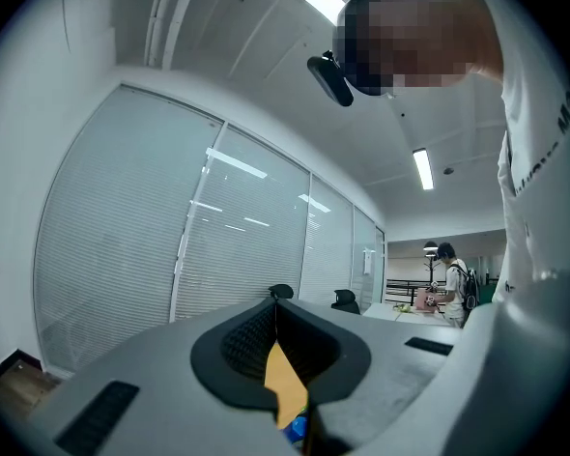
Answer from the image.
Input: Guess how far the spot at <311, 167> is from the lens.
1. 1.8 m 2. 3.8 m 3. 0.8 m
Output: 1
Input: distance camera the spot at <293, 134>
1. 1.1 m 2. 1.7 m
Output: 2
Input: Where along the depth axis is the spot at <406, 259>, counting from the camera?
1. 4.1 m 2. 2.2 m 3. 1.2 m
Output: 1
